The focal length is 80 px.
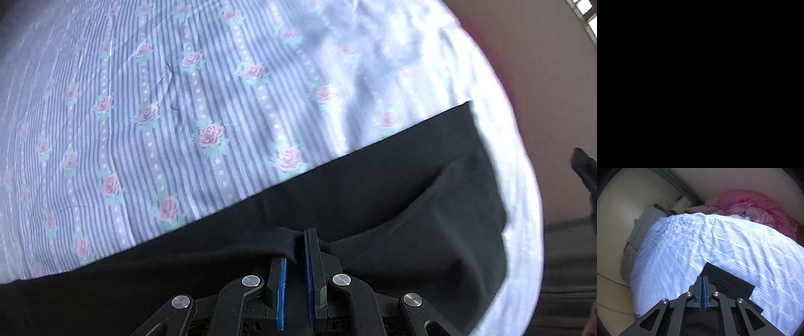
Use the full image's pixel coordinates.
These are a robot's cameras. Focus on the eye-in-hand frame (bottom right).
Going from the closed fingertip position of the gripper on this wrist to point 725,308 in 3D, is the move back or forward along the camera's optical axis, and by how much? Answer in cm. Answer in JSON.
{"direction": "back", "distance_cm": 7.3}

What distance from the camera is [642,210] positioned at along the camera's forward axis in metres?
1.083

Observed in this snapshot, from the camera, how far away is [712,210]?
1048 mm

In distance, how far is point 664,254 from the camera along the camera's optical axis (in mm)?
521

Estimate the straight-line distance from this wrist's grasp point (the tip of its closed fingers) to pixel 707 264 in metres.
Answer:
0.159

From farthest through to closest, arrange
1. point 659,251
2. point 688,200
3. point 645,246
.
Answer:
point 688,200 → point 645,246 → point 659,251

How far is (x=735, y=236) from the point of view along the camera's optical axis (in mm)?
270

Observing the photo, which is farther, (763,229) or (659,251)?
(659,251)

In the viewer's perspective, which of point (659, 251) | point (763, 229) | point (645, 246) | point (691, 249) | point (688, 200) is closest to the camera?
point (763, 229)

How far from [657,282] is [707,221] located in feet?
1.628

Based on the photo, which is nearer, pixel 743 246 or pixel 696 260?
pixel 743 246

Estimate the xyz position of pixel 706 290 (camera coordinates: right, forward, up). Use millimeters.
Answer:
(5, 87, -40)

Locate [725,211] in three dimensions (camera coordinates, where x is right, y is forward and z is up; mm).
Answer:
(310, 867, 581)

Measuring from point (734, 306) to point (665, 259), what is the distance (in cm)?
51.4

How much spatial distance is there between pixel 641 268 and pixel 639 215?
3.751 feet

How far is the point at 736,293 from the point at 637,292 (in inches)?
44.61

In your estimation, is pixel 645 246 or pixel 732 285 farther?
pixel 645 246

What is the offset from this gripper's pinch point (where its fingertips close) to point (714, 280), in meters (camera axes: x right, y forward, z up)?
(0.041, 0.116, -0.041)

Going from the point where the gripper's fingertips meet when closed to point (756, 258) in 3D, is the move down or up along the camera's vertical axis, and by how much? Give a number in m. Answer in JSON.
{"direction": "up", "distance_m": 0.029}

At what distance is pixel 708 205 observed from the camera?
1.154 m

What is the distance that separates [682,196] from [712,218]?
1632mm

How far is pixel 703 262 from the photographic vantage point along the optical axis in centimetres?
30.6

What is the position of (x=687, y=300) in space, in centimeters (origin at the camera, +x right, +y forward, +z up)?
(-1.5, 7.2, -4.5)

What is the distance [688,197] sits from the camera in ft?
4.199

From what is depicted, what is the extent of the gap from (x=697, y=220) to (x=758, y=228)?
0.348 metres

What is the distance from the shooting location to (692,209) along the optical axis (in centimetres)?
123.2

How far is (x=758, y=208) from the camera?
1.769 feet
